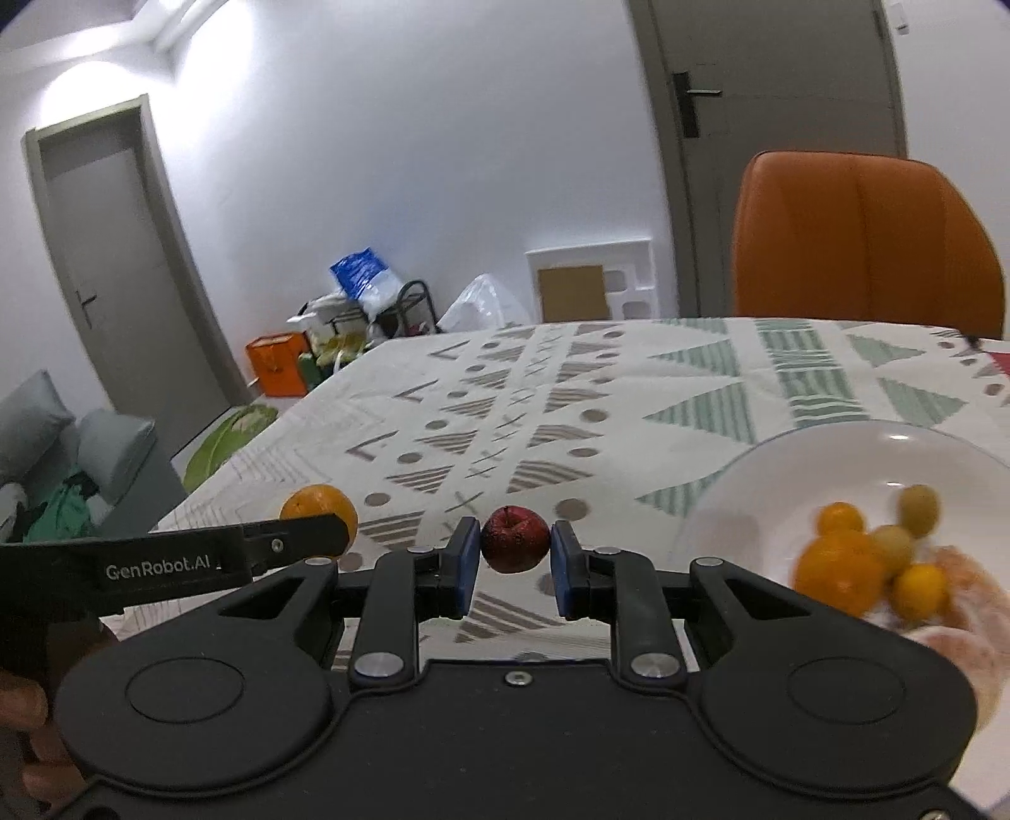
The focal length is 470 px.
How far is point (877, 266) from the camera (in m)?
0.521
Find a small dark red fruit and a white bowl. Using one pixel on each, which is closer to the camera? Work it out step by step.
Small dark red fruit: at (515, 538), depth ≈ 12.5 cm
White bowl: at (790, 461), depth ≈ 20.3 cm
Comparison: 12.5 < 20.3
Closer: small dark red fruit
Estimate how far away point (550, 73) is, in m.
1.268
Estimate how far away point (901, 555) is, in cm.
14.3
